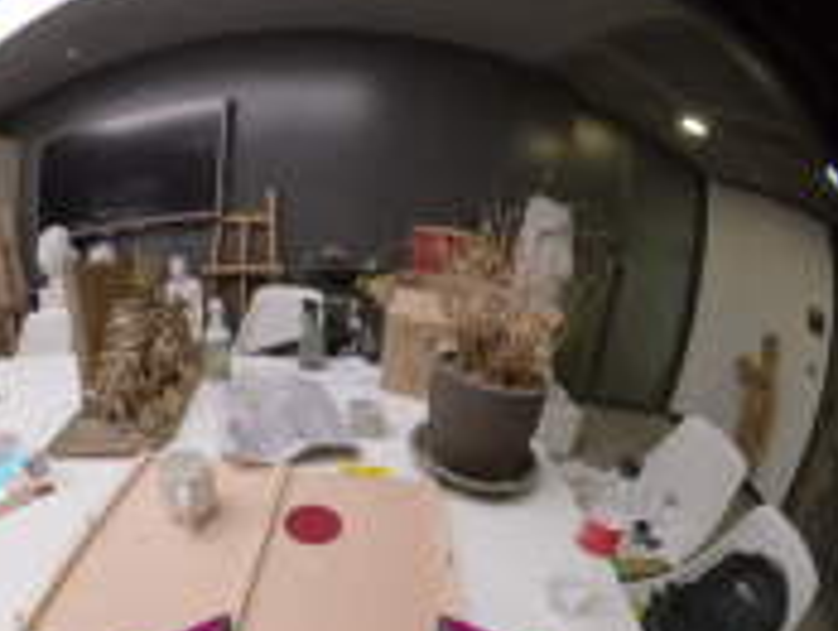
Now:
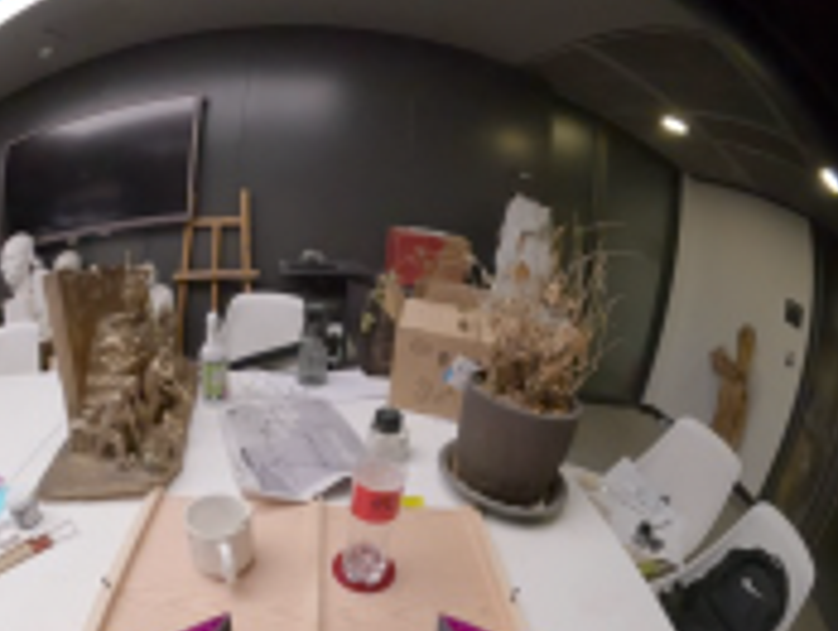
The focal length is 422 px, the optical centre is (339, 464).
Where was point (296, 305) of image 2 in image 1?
[315, 299]
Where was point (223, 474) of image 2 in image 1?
[209, 440]
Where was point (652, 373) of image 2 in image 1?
[680, 379]
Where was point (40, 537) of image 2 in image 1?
[45, 484]
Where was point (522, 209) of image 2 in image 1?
[541, 208]
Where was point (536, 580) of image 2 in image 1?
[486, 551]
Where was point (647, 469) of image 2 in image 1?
[653, 469]
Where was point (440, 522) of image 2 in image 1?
[398, 491]
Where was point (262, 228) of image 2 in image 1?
[289, 225]
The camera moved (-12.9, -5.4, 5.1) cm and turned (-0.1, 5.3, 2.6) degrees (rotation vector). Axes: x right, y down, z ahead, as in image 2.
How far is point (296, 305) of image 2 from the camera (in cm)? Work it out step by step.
Match in image 1: (315, 299)
Lens distortion: too large to triangulate
Depth ≈ 185.7 cm
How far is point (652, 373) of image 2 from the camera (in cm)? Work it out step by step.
Match in image 1: (680, 379)
Lens distortion: too large to triangulate
Depth ≈ 312.4 cm
